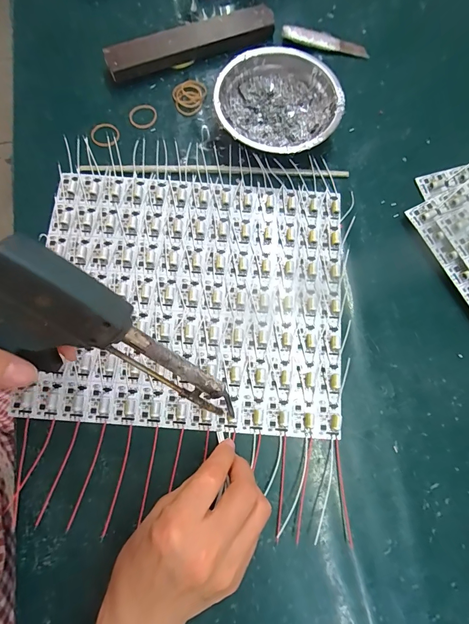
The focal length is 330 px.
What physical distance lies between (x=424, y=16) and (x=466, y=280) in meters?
0.338

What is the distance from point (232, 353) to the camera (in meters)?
0.301

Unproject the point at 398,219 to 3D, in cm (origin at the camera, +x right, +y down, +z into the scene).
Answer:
(16.8, -9.5, 33.6)

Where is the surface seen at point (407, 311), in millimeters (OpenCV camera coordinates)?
(163, 0, 310)

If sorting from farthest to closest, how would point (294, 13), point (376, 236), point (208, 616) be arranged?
point (294, 13) → point (376, 236) → point (208, 616)

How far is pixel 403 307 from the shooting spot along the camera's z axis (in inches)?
12.20

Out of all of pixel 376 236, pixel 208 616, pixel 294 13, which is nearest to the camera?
pixel 208 616

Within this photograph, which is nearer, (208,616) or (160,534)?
(160,534)

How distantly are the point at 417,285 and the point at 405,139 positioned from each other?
16.8cm

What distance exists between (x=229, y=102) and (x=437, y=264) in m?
0.269

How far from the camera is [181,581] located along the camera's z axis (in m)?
0.193

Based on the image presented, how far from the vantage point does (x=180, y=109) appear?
1.214ft

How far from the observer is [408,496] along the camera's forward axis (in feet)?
0.904

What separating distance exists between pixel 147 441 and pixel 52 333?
13.4cm

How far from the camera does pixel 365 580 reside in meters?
0.260

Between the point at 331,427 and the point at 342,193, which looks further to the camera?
the point at 342,193

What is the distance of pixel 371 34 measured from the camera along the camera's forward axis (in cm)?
39.0

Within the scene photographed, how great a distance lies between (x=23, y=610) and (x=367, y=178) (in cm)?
48.8

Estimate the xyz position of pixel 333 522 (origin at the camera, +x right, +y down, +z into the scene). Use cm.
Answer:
(8.1, 17.3, 26.9)

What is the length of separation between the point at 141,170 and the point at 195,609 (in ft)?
1.221

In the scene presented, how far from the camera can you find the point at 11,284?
0.180m

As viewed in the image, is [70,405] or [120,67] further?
[120,67]

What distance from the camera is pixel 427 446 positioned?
11.22 inches
